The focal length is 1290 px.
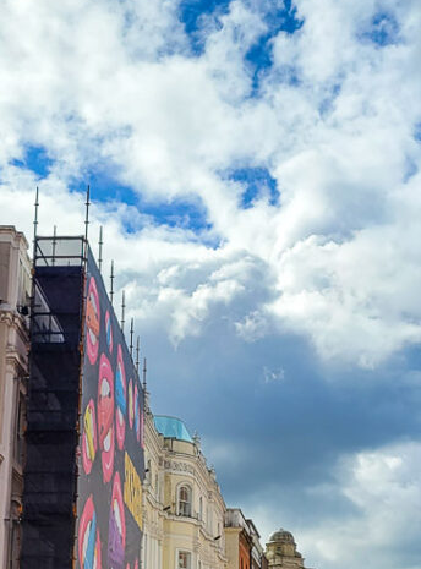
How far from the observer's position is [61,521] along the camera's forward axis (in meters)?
32.3

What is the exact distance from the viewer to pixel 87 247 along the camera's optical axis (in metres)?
35.6

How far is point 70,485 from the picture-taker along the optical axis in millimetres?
32656

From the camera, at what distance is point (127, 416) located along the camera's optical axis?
42.5 m

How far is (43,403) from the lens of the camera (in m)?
33.0

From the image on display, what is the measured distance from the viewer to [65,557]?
3210cm

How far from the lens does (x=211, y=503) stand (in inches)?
2647

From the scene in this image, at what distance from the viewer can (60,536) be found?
32.2 meters

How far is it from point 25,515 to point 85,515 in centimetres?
180

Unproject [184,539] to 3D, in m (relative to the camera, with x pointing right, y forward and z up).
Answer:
(-1.20, 58.98, -11.65)

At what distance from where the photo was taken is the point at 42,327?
33.7 meters

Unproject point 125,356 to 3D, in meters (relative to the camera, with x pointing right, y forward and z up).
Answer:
(-2.83, 43.19, -2.41)

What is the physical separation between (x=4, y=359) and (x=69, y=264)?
17.9 feet

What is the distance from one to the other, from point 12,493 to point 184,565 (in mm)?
29046

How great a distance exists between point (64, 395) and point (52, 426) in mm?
860

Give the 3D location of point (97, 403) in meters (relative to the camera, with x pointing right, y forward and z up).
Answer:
(-3.12, 35.78, -3.28)
